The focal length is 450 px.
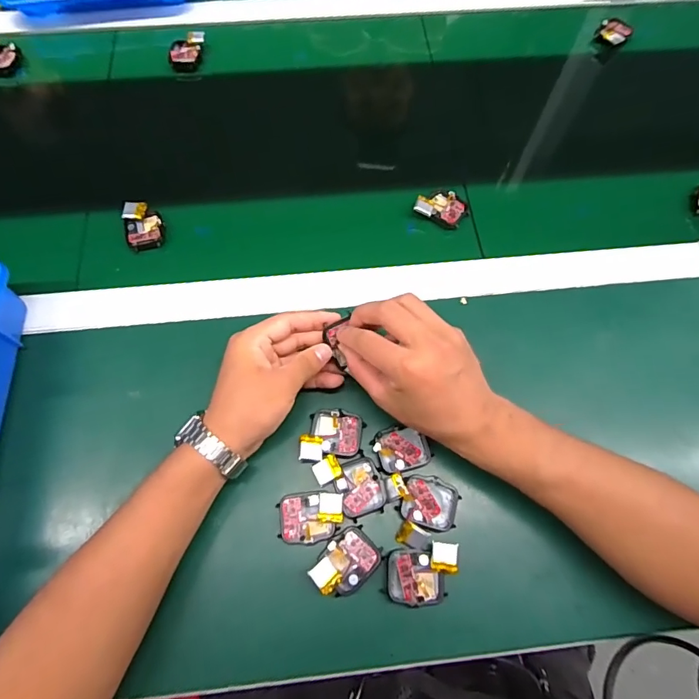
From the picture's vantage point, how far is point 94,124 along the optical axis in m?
1.126

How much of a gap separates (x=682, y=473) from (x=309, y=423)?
1.068 feet

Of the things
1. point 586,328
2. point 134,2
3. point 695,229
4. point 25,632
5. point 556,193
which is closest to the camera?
point 25,632

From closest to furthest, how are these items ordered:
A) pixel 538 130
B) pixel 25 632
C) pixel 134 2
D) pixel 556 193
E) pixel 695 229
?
pixel 25 632 → pixel 695 229 → pixel 134 2 → pixel 556 193 → pixel 538 130

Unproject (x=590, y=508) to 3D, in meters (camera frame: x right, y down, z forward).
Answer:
(0.169, 0.111, 0.314)

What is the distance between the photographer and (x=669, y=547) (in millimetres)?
297

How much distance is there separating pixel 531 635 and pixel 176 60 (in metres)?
0.704

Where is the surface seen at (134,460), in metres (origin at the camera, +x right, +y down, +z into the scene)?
(-0.185, 0.095, 0.386)

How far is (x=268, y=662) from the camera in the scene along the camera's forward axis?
328mm

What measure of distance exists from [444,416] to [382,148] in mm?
862

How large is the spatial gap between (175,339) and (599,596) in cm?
41.0

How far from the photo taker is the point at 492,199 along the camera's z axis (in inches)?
30.02

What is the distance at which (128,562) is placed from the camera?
11.69 inches

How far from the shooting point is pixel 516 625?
34.1cm

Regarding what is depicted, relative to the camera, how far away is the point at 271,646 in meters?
0.332

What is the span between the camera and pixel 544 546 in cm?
36.6

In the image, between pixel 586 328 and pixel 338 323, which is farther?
pixel 586 328

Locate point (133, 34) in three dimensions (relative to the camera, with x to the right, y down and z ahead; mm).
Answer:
(-280, -407, 582)

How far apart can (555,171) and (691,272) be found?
0.478 metres

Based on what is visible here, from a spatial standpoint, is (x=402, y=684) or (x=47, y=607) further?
(x=402, y=684)

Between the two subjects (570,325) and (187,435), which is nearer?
(187,435)

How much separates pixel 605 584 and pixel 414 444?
176mm

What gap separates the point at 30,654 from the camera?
0.877 feet
